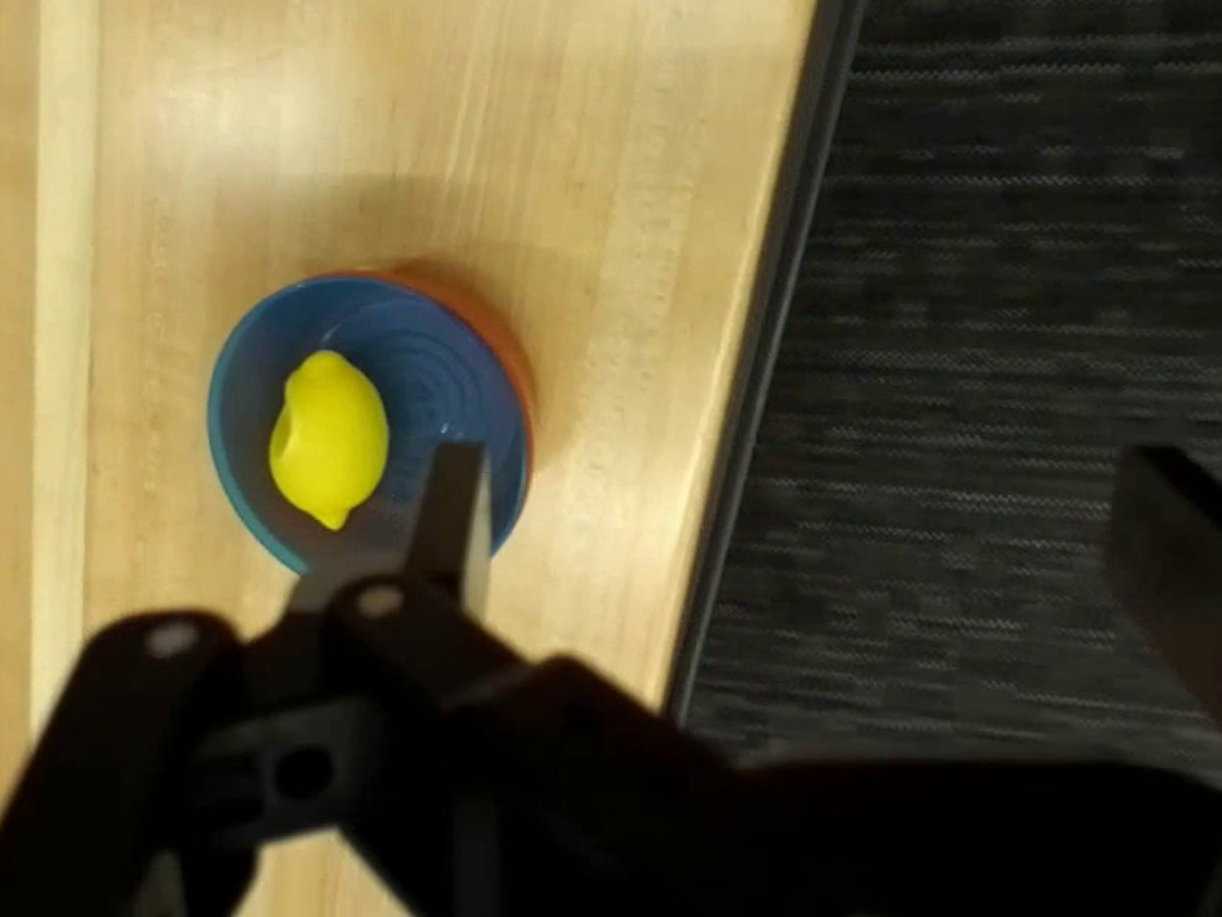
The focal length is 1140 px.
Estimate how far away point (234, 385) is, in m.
0.40
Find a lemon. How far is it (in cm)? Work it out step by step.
Pixel: (331, 439)
Edges: (309, 515), (353, 366)
Span in pixels = √((353 − 309)² + (515 − 366)²) = 155 px
Real span ≈ 5.6 cm
Distance = focal length × real span ÷ span in pixels = 1140 × 5.6 ÷ 155 = 41.2 cm
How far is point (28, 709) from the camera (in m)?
0.54
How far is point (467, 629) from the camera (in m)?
0.11
